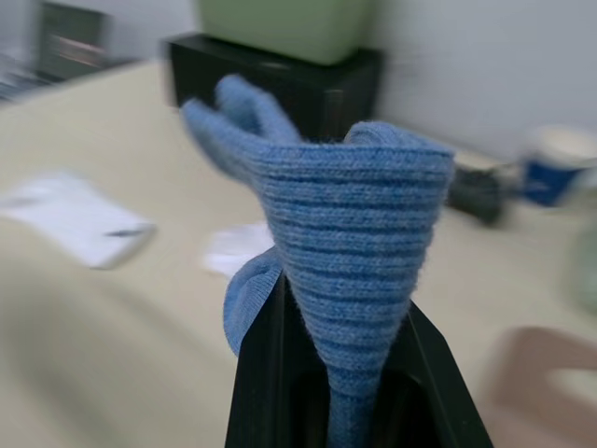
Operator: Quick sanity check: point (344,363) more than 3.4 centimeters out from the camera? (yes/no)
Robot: yes
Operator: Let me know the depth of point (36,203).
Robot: By my estimate, point (36,203) is 45.8 centimeters from the camera.
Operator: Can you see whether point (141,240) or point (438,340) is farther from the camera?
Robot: Between point (141,240) and point (438,340), the object deeper in the scene is point (141,240).
